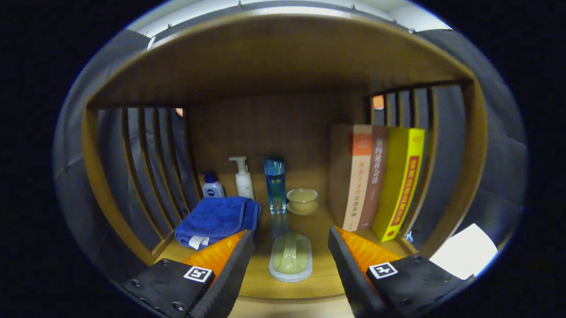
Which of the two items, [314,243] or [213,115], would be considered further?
[213,115]

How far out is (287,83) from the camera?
0.338m

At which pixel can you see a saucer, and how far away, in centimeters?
[303,211], 45.2 centimeters

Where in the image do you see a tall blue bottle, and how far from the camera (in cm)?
(274, 185), 46.5 cm

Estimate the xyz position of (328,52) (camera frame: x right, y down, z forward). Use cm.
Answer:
(6.3, -17.4, 17.9)

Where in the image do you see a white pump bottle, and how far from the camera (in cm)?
(244, 178), 48.6 cm

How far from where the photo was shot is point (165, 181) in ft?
1.140

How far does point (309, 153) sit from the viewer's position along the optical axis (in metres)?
0.506

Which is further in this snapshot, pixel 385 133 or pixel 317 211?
pixel 317 211

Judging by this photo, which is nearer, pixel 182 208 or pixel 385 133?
pixel 385 133

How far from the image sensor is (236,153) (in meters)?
0.506

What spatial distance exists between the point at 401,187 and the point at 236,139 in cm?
46.3

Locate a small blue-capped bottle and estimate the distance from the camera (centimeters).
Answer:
(212,186), 48.2 centimeters

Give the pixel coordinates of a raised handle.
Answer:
[291, 256]

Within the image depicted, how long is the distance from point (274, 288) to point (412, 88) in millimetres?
529

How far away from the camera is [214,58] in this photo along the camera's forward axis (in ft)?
0.563

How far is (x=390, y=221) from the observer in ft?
0.885

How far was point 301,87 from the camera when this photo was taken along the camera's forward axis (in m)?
0.375

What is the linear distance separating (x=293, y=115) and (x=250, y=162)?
0.692ft

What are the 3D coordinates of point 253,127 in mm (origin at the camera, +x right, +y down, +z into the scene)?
(-89, -109, 488)

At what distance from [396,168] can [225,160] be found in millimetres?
476

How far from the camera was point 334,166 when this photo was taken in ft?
1.465

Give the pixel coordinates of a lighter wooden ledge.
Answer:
(287,314)
